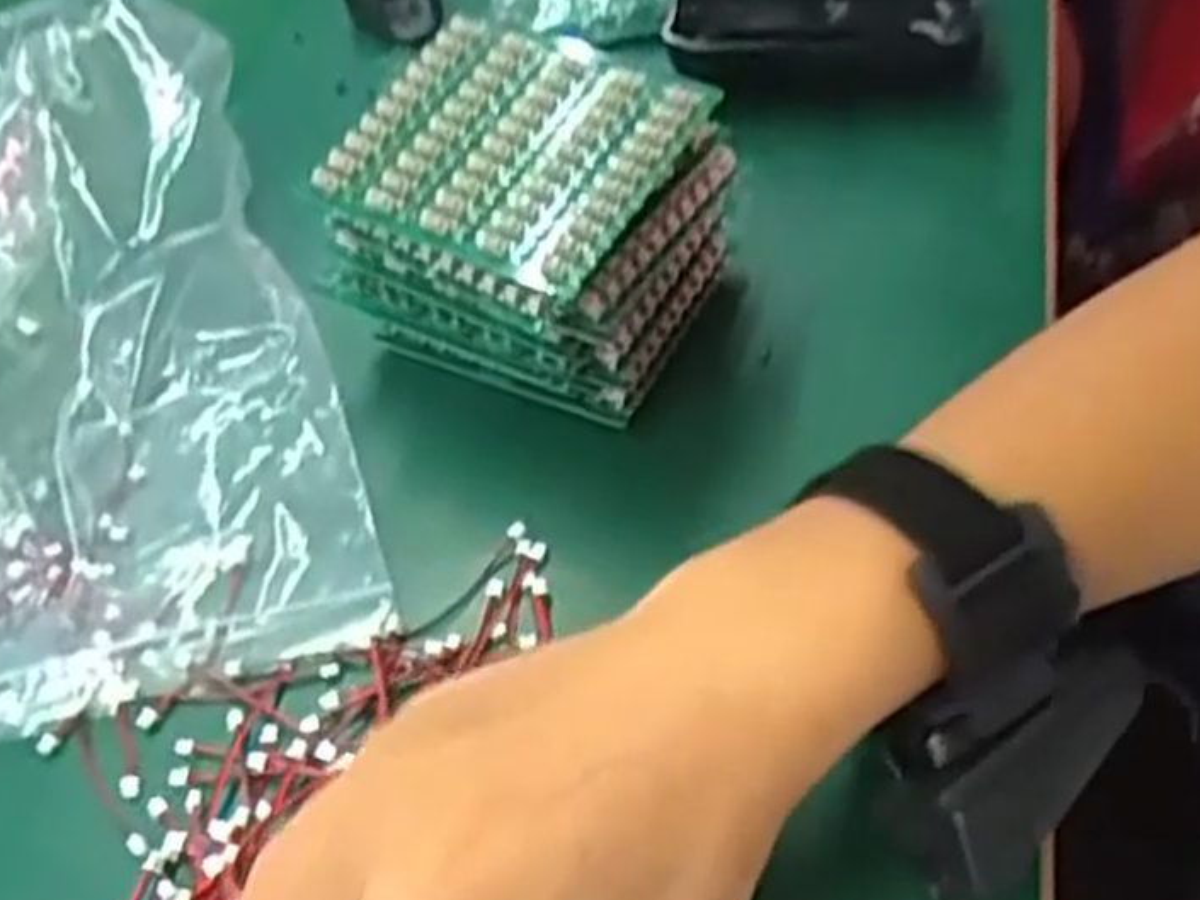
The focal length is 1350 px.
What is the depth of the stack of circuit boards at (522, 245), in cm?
39.5
